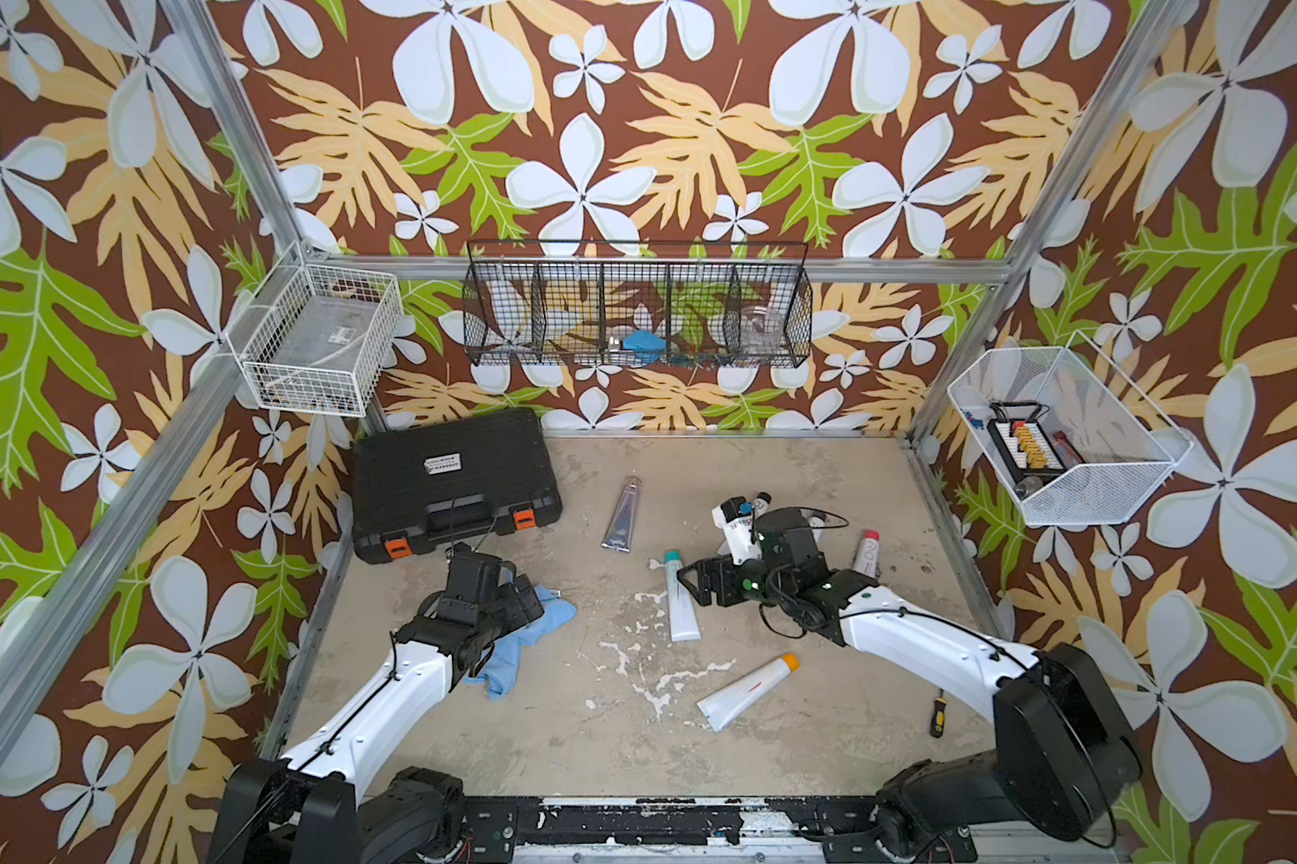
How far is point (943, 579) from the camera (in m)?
1.018
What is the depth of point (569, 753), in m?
0.824
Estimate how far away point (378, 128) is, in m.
0.798
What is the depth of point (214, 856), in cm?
40.9
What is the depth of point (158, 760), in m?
0.656
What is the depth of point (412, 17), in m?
0.696
